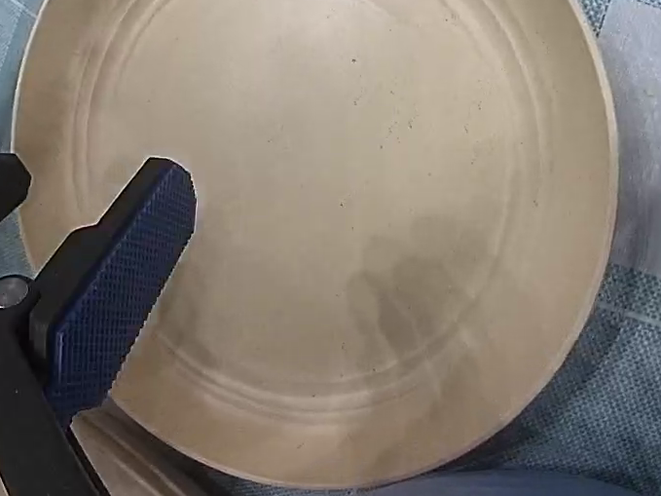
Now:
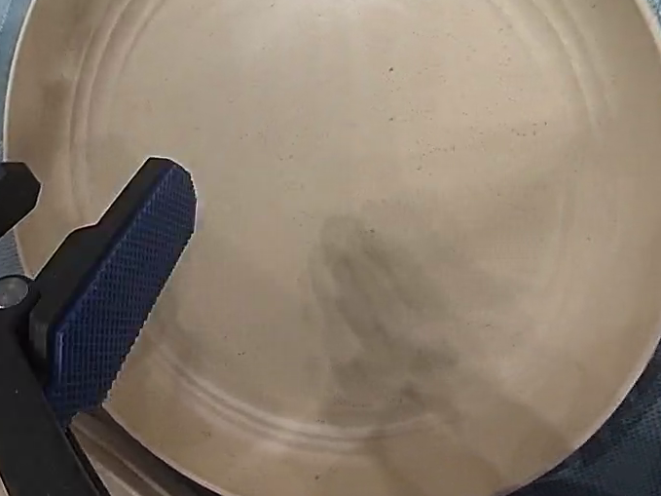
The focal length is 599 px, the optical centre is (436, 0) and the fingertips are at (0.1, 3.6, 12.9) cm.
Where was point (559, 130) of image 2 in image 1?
[507, 111]
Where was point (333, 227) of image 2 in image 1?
[317, 216]
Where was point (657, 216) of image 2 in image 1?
[592, 181]
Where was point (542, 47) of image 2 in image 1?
[490, 37]
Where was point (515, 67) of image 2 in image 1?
[469, 57]
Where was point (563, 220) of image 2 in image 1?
[514, 191]
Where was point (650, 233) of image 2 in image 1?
[587, 195]
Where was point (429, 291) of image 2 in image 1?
[401, 268]
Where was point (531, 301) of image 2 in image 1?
[489, 269]
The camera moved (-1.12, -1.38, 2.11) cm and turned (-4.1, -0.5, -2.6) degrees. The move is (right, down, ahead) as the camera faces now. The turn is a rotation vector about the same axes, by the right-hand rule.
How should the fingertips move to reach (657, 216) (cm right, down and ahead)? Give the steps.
Match in image 1: (592, 181)
Lens distortion: too large to triangulate
Depth by eye ≈ 11.9 cm
Right of the camera ≈ 4.9 cm
Down from the camera ≈ 4.7 cm
From the fingertips = (right, down, depth) − fingertips = (4.9, 4.7, 11.9) − (0.1, 3.6, 12.9) = (4.8, 1.1, -1.0) cm
Is that point where the fingertips would close? maybe
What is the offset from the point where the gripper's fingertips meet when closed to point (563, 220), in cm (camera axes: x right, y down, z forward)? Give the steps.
Match in image 1: (514, 191)
Lens distortion: too large to triangulate
Depth by eye ≈ 13.7 cm
Right of the camera ≈ 3.1 cm
Down from the camera ≈ 5.4 cm
From the fingertips = (right, down, depth) − fingertips = (3.1, 5.4, 13.7) − (0.1, 3.6, 12.9) = (3.0, 1.8, 0.8) cm
Is that point where the fingertips would close? no
